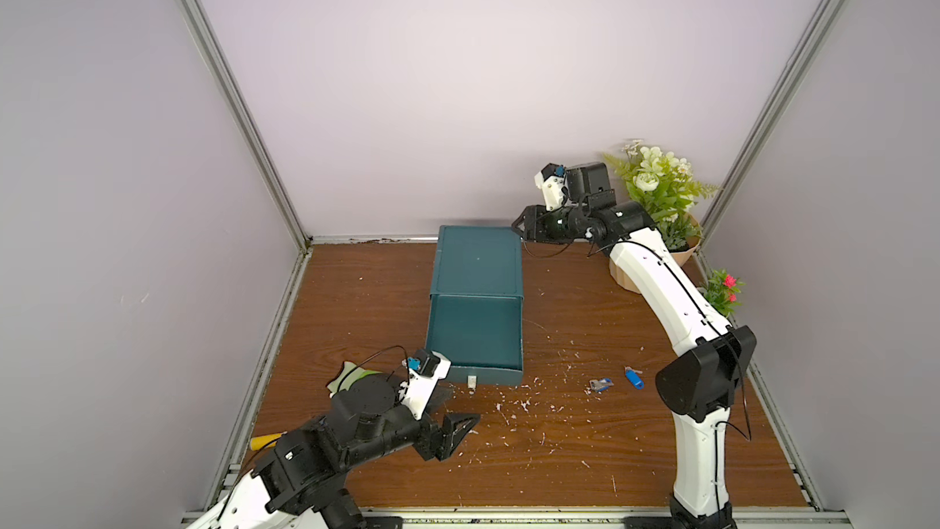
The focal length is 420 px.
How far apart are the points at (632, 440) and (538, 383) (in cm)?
22.3
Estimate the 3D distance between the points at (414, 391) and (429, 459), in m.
0.10
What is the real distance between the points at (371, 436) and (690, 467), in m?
0.47
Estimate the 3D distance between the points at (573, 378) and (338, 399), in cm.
60.8
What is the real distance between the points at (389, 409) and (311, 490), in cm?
12.5
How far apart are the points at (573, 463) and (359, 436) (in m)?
0.50
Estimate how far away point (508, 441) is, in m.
0.86
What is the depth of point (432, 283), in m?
0.85
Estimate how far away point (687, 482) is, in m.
0.63
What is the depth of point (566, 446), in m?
0.86
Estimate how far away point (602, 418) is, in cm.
89.6
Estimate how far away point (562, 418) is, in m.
0.89
